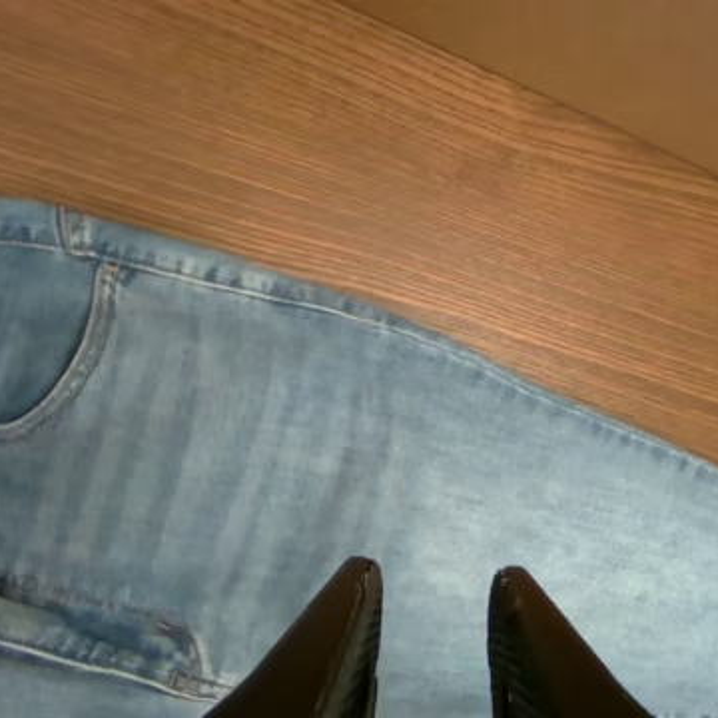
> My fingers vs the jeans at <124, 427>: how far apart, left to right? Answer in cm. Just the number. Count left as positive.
16.2
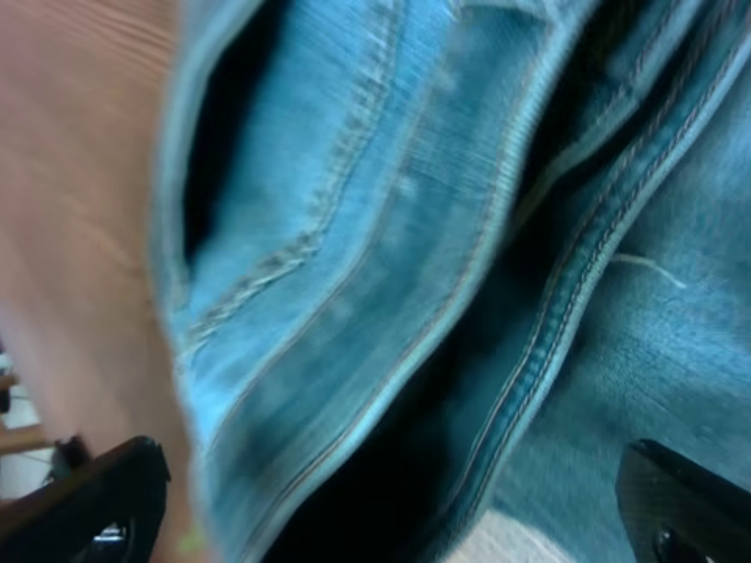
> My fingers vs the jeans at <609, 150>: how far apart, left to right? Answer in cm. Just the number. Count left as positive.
-5.9
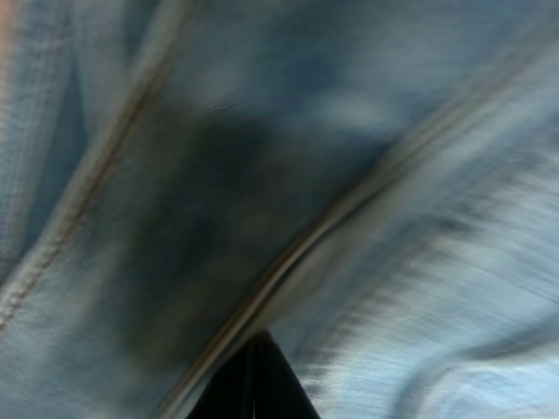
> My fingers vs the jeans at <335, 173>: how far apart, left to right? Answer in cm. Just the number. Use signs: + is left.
-2.0
